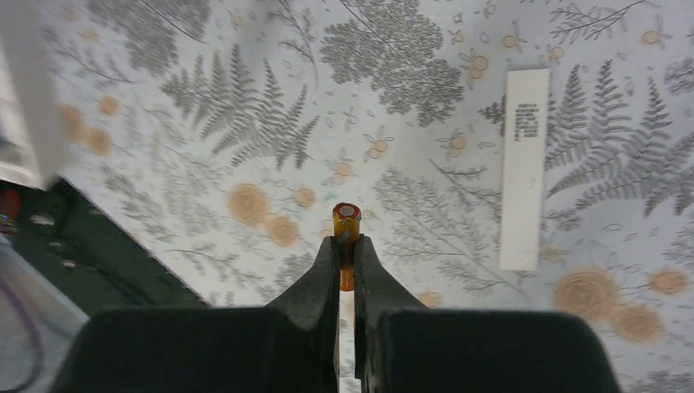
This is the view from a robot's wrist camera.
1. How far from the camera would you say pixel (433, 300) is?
Around 30.2 cm.
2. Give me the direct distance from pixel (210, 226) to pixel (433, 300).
Around 21.9 cm.
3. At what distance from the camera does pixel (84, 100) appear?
Around 35.4 cm.
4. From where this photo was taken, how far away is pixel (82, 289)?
Around 39.1 cm.
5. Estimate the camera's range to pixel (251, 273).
Around 34.0 cm.
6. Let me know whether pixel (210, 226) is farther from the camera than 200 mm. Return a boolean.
True
